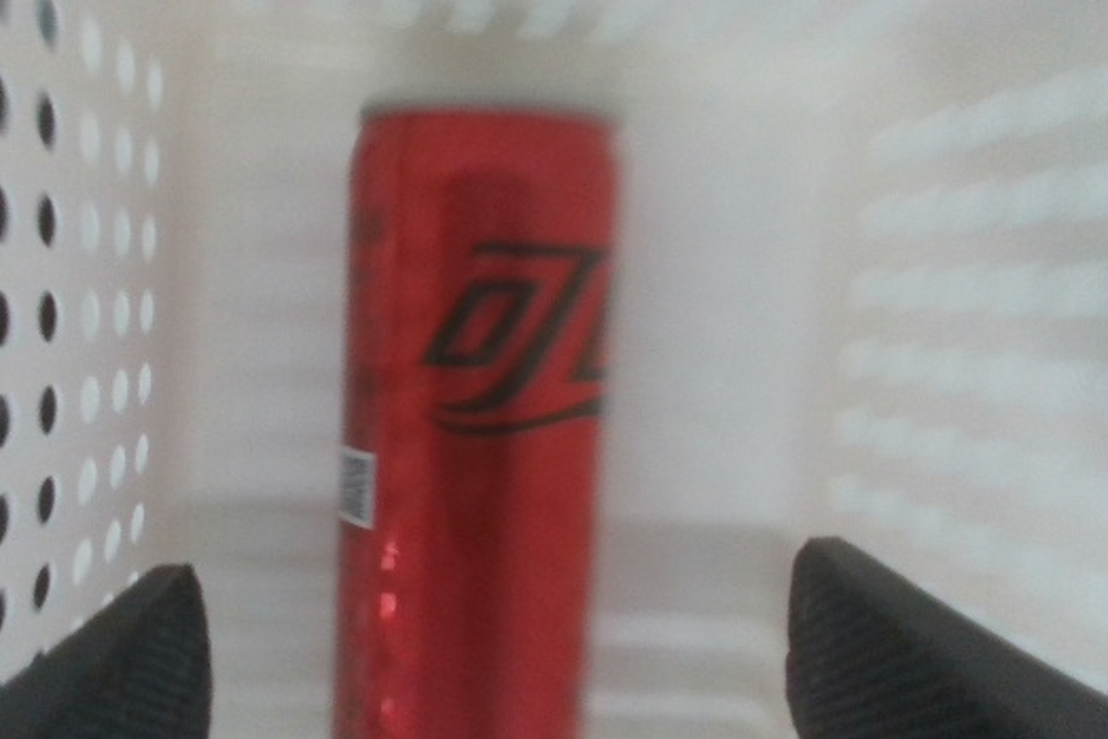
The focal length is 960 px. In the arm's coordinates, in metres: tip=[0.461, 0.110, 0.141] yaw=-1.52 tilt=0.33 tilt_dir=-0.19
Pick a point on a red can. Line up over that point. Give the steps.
Red can: at (475, 424)
Going straight down, the gripper lands at: (471, 534)
Offset right in the picture ≈ 0.001 m
Offset up in the picture ≈ 0.021 m
Picture right, in the arm's axes = (cos(yaw), sin(yaw)) = (cos(-1.52), sin(-1.52)) = (0.051, -0.999)
Picture up, in the arm's axes = (-sin(yaw), cos(yaw)) = (0.999, 0.051)
Move = offset right × picture right + offset up × picture up = 0.001 × (0.051, -0.999) + 0.021 × (0.999, 0.051) = (0.021, 0.000) m
Goal = tip + move = (0.461, 0.110) + (0.021, 0.000) = (0.482, 0.110) m
Distance to move = √(0.021² + 0.000²) = 0.021 m
Lined up to begin with (within 0.02 m)? 0.021 ≥ 0.02, so no
